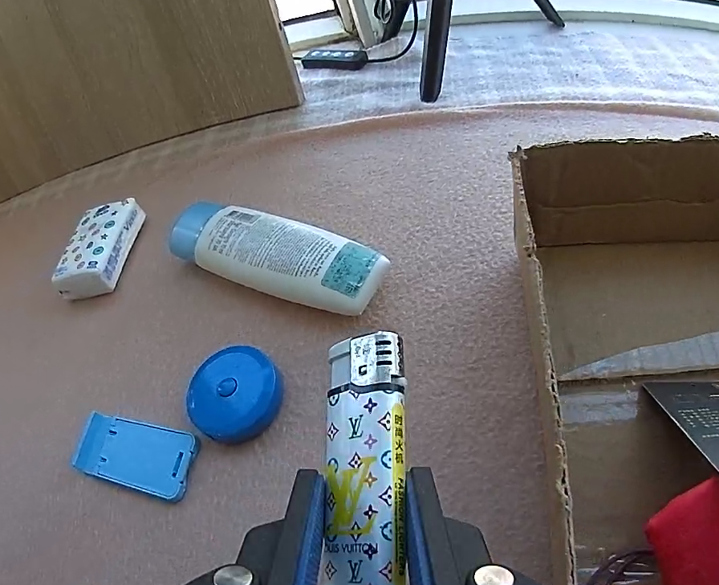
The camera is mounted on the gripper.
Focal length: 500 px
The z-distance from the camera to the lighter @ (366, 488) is 11 cm.
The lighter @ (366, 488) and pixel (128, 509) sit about 17 cm from each other.
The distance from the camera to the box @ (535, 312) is 16 cm.
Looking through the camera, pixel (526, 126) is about 32 cm away.
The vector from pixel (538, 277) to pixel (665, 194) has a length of 12 cm.
